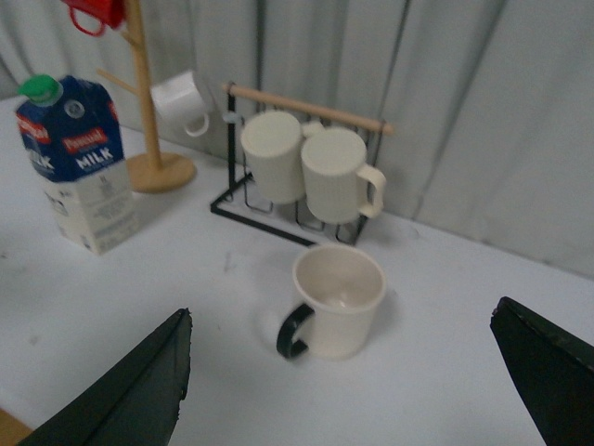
- In the camera image, which way should you not move to go from the green cap at column 42, row 88 toward the cup, left or right?
- Left
- To crop the green cap at column 42, row 88 out of the photo while keeping the cup, which edge should you trim from: bottom or top?
- Top
- After rotating the photo 90 degrees counterclockwise, is the cup lower or higher than the green cap at column 42, row 88?
- Higher
- If this photo were rotated 180 degrees, which would then sit nearer the bottom edge, the cup or the green cap at column 42, row 88?
- The green cap
